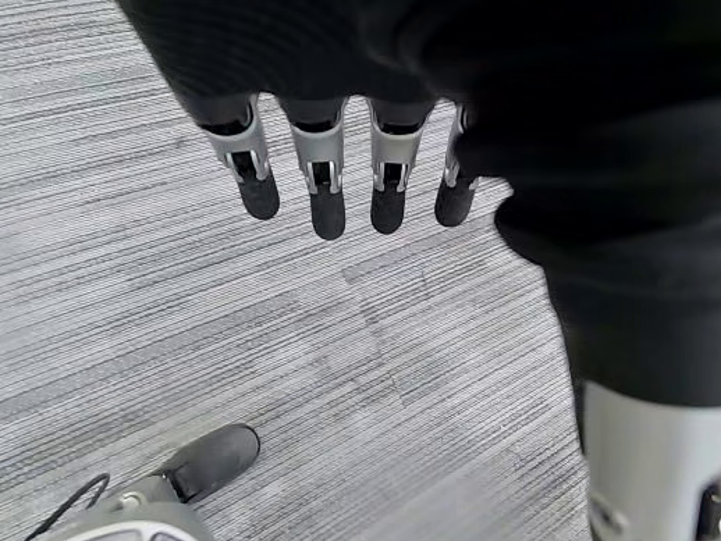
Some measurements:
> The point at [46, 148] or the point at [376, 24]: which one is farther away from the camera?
the point at [46, 148]
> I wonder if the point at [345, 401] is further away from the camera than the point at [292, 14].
yes
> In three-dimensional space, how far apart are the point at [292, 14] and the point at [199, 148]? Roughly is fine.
approximately 0.62 metres
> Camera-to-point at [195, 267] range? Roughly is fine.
approximately 0.59 metres
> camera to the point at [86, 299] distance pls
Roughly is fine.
approximately 0.55 metres
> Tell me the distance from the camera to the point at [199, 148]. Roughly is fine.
approximately 0.64 metres
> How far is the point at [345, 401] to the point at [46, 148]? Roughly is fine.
approximately 0.52 metres
